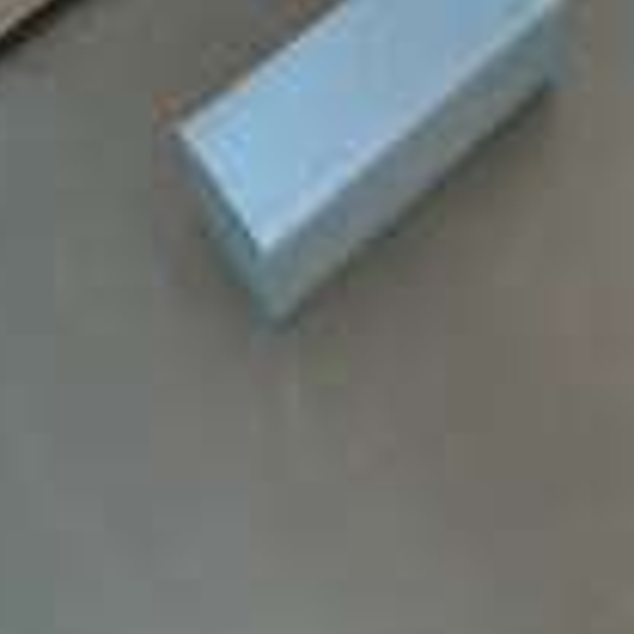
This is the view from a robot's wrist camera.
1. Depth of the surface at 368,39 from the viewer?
253 millimetres
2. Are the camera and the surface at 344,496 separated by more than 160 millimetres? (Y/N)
Y
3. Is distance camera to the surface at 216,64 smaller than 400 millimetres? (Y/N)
Y
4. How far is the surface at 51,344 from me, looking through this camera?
254 millimetres
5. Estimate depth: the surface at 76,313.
258 millimetres
